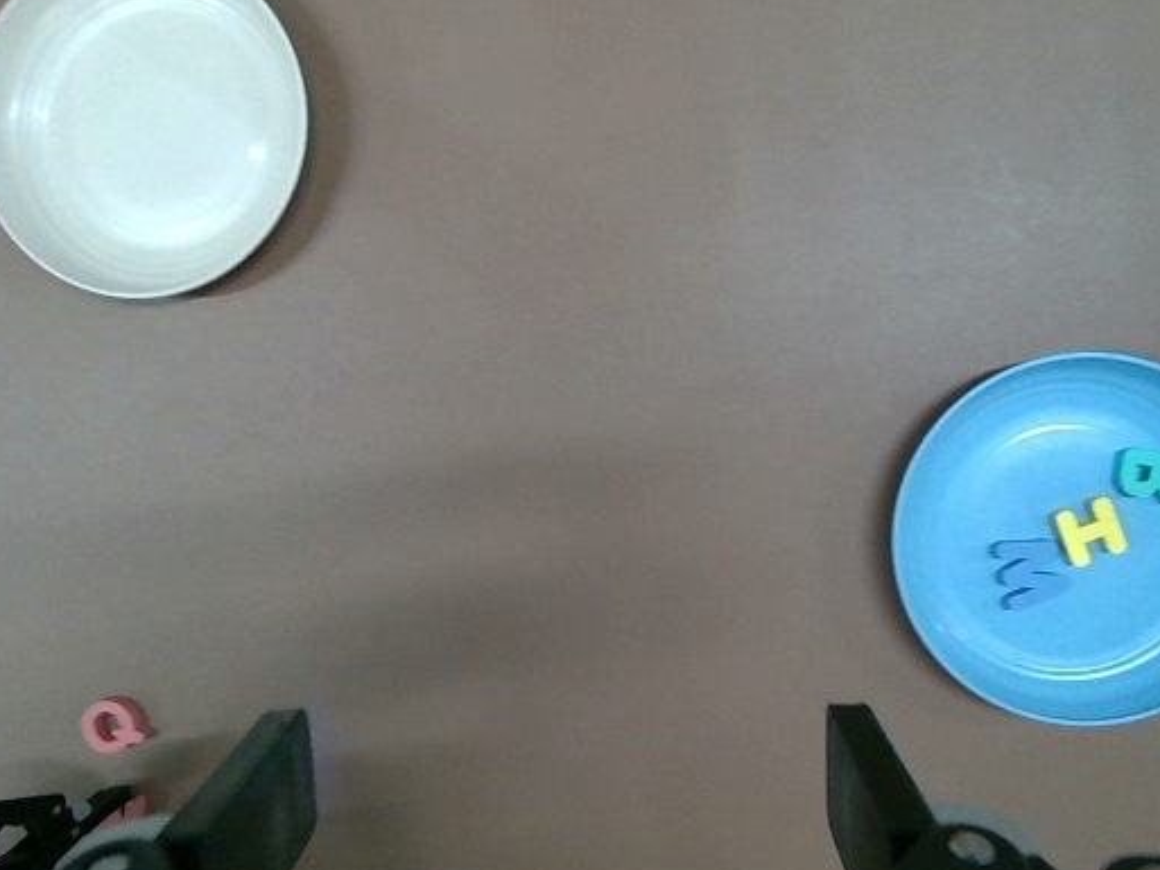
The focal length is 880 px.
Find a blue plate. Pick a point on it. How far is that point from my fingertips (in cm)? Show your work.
Where the fingertips would meet: pixel (571, 720), depth ≈ 16.4 cm
Blue plate: pixel (1113, 640), depth ≈ 47.3 cm
Ahead = object depth − fingertip depth = 47.3 − 16.4 = 30.9 cm
Right of the fingertips ≈ 27.5 cm
Down from the fingertips ≈ 7.0 cm
Straight-line distance = √(ahead² + right² + down²) = √(30.9² + 27.5² + 7.0²) = 42.0 cm
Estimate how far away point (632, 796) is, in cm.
50.7
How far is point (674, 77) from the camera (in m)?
0.485
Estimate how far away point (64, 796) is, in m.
0.496
